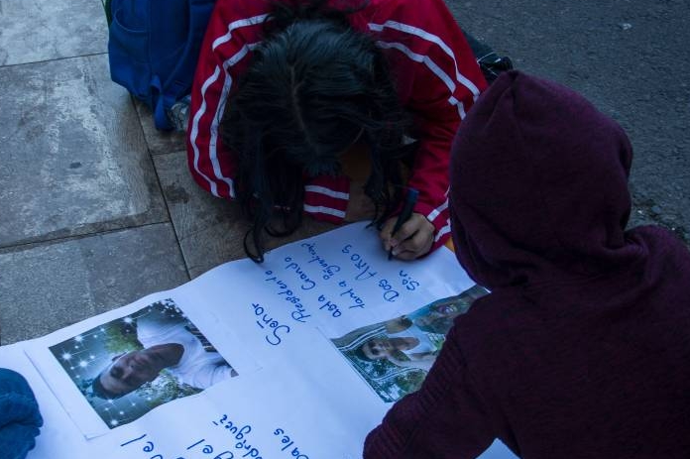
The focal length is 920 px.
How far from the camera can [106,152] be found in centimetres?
215

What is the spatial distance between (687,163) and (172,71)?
128cm

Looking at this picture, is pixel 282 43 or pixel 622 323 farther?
pixel 282 43

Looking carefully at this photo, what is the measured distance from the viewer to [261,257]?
5.97ft

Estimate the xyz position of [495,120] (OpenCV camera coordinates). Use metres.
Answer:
(0.16, -0.12, 1.00)

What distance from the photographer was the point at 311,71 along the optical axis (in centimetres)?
151

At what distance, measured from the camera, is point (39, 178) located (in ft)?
6.75

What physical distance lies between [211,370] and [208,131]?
1.61 feet

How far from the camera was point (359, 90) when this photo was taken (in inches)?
60.7

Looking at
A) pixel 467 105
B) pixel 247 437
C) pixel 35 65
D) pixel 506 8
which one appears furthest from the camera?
pixel 506 8

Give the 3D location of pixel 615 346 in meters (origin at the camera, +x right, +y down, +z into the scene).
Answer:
(0.30, 0.13, 1.01)

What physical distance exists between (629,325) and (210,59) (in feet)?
3.36

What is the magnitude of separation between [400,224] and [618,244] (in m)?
0.83

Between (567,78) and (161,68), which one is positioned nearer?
(161,68)

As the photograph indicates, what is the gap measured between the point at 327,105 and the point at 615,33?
1.52m

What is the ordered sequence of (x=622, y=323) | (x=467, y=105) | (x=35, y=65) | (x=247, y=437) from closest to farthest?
1. (x=622, y=323)
2. (x=247, y=437)
3. (x=467, y=105)
4. (x=35, y=65)

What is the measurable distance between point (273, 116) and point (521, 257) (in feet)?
2.18

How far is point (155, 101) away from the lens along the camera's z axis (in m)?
2.21

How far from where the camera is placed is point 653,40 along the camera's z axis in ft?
8.90

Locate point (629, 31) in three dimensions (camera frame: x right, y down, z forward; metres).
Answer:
(0.85, -0.59, 2.74)

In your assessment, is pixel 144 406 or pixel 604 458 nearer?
pixel 604 458

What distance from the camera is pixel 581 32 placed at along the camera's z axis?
2.74 meters

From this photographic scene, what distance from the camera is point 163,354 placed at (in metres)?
1.63
